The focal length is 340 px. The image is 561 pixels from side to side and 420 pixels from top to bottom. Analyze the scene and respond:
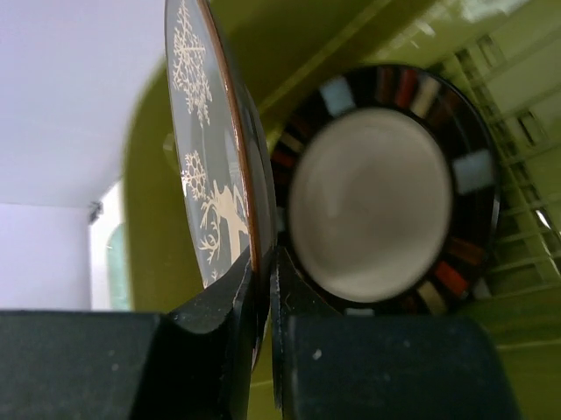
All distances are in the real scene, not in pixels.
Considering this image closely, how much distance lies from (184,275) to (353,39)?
25.5 cm

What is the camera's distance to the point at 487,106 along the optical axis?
238 millimetres

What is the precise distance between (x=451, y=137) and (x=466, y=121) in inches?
0.55

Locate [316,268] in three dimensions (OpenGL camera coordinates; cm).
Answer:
(3.3, -4.9, -31.8)

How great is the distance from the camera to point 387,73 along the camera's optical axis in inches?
10.61

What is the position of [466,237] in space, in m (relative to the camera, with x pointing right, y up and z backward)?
(0.124, -0.015, -0.228)

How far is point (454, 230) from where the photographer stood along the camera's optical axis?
23.5 cm

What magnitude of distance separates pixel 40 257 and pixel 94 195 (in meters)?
0.21

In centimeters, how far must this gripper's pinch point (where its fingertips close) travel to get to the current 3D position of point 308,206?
18.5

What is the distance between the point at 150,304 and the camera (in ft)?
0.97

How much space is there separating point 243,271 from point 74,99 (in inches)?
24.66

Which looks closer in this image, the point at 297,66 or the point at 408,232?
the point at 408,232

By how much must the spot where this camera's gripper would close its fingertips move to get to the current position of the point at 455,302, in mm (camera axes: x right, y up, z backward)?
(124, -42, -79)

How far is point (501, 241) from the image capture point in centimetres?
22.6

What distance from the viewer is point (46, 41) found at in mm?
468

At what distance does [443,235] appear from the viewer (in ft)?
0.79

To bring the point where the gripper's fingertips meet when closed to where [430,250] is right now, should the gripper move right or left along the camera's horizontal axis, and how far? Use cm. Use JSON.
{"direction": "right", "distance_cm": 11.4}

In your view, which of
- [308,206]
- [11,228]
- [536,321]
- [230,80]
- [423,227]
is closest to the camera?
[230,80]

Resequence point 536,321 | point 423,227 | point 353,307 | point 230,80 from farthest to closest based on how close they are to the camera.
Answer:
point 353,307
point 423,227
point 536,321
point 230,80

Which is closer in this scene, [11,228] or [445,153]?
[445,153]

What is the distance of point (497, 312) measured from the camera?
22.6cm

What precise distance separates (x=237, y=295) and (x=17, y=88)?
0.64 meters

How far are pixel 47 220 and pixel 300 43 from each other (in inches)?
37.18

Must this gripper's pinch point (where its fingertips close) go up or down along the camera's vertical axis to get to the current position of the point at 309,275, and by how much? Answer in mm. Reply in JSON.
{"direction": "down", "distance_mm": 40}

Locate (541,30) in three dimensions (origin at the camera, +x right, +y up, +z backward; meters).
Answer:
(0.166, 0.118, -0.217)

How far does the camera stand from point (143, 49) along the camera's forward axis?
0.51 meters

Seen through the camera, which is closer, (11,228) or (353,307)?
(353,307)
